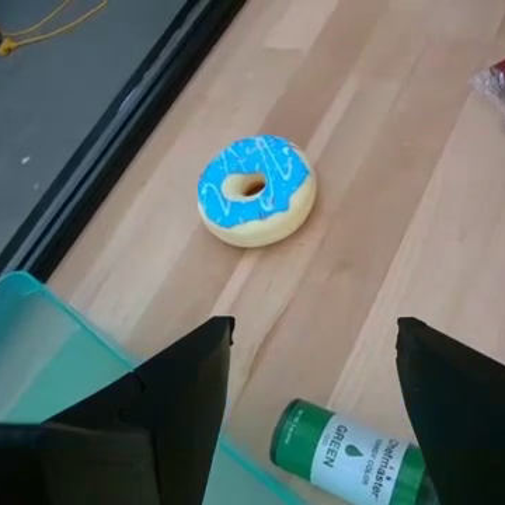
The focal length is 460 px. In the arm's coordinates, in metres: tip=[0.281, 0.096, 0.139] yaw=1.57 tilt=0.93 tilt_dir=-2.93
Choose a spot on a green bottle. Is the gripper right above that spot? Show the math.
Green bottle: pixel (357, 452)
Where the gripper would land: (365, 430)
Offset right in the picture: about -0.005 m
Offset up in the picture: about -0.010 m
Picture right, in the arm's axes = (cos(yaw), sin(yaw)) = (cos(1.57), sin(1.57)) = (0.001, 1.000)
Picture up, in the arm's axes = (-sin(yaw), cos(yaw)) = (-1.000, 0.001)
Move = offset right * picture right + offset up * picture up = -0.005 * (0.001, 1.000) + (-0.010) * (-1.000, 0.001) = (0.010, -0.005) m
New position = tip + move = (0.281, 0.096) + (0.010, -0.005) = (0.291, 0.091) m
Length of the move = sqrt(0.010^2 + (-0.005)^2) = 0.011 m
Lined up (within 0.02 m)? 0.011 < 0.02, so yes
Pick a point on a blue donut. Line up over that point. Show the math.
Blue donut: pixel (254, 188)
Where the gripper would land: (365, 430)
Offset right in the picture: about -0.059 m
Offset up in the picture: about 0.165 m
Picture right, in the arm's axes = (cos(yaw), sin(yaw)) = (cos(1.57), sin(1.57)) = (0.001, 1.000)
Picture up, in the arm's axes = (-sin(yaw), cos(yaw)) = (-1.000, 0.001)
Move = offset right * picture right + offset up * picture up = -0.059 * (0.001, 1.000) + 0.165 * (-1.000, 0.001) = (-0.165, -0.059) m
New position = tip + move = (0.281, 0.096) + (-0.165, -0.059) = (0.116, 0.037) m
Length of the move = sqrt((-0.165)^2 + (-0.059)^2) = 0.175 m
Lined up already (within 0.02 m)? 0.175 >= 0.02, so no
